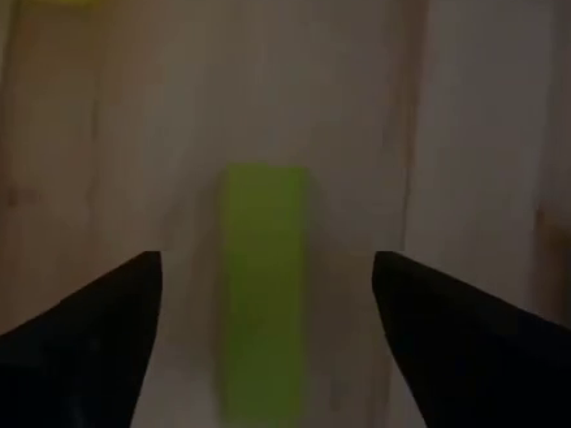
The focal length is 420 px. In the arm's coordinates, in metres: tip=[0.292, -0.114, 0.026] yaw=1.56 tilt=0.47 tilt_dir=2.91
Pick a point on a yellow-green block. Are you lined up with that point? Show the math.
Yellow-green block: at (265, 284)
Where the gripper would land: (254, 266)
Offset right in the picture ≈ 0.004 m
Offset up in the picture ≈ -0.005 m
Picture right, in the arm's axes = (cos(yaw), sin(yaw)) = (cos(1.56), sin(1.56)) = (0.011, 1.000)
Picture up, in the arm's axes = (-sin(yaw), cos(yaw)) = (-1.000, 0.011)
Move = offset right × picture right + offset up × picture up = 0.004 × (0.011, 1.000) + (-0.005) × (-1.000, 0.011) = (0.005, 0.004) m
Goal = tip + move = (0.292, -0.114) + (0.005, 0.004) = (0.297, -0.110) m
Length of the move = √(0.005² + 0.004²) = 0.006 m
Lined up (within 0.02 m)? 0.006 < 0.02, so yes
